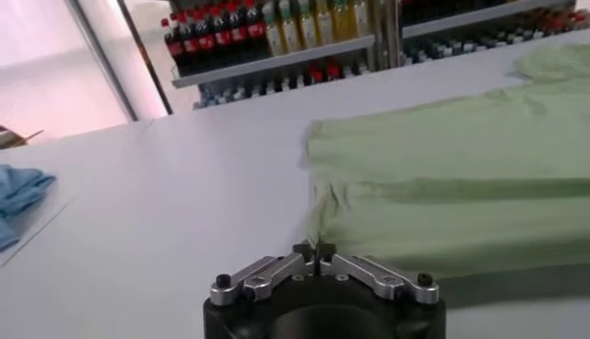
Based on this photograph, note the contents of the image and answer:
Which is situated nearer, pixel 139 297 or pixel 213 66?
pixel 139 297

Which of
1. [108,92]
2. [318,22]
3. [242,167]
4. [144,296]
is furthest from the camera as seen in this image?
[108,92]

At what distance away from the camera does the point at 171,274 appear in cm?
29.6

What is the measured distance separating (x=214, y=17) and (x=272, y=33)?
9.54 inches

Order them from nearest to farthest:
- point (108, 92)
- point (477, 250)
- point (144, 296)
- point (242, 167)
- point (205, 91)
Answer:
1. point (477, 250)
2. point (144, 296)
3. point (242, 167)
4. point (205, 91)
5. point (108, 92)

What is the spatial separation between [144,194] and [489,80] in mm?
565

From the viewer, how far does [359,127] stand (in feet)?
1.45

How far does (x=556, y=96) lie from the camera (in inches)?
14.87

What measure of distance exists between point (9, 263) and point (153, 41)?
68.00 inches

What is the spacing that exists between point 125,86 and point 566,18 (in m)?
2.35

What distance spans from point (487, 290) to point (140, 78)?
2.18 meters

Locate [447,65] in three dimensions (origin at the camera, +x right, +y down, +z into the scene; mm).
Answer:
(294, -209, 582)

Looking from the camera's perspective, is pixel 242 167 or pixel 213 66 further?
pixel 213 66

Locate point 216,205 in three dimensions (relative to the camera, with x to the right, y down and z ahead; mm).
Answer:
(-97, 38, 373)

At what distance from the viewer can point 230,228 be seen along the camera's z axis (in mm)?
332

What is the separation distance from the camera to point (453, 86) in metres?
0.50

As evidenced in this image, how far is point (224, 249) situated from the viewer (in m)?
0.31

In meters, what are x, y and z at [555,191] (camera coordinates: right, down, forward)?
(0.232, 0.015, 0.268)

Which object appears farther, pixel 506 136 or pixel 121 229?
pixel 121 229

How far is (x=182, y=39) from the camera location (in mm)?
1260

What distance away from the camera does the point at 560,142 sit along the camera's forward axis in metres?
0.31

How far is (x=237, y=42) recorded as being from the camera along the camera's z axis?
126.3 cm

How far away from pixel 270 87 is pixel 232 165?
1061 millimetres
